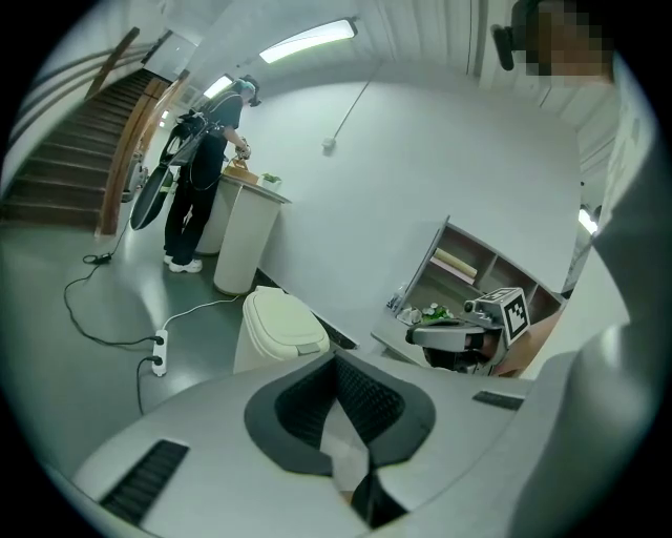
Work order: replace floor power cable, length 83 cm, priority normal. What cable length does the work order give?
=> 83 cm
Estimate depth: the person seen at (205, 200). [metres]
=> 0.92
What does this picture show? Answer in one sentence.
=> It is a fisheye view, looking past part of a gripper, of a white-walled room where someone in dark clothes stands at a counter near a staircase.
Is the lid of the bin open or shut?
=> Shut
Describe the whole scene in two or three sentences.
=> A wide-angle camera looks into a room with white walls, a shiny grey-green floor and bright ceiling lights. On the left, a person in dark clothes wearing equipment on their back stands at a counter beside a flight of dark stairs, with a power strip and cables on the floor nearby. A pale bin stands in the middle, and on the right there are grey shelves and a device with a black-and-white square marker.
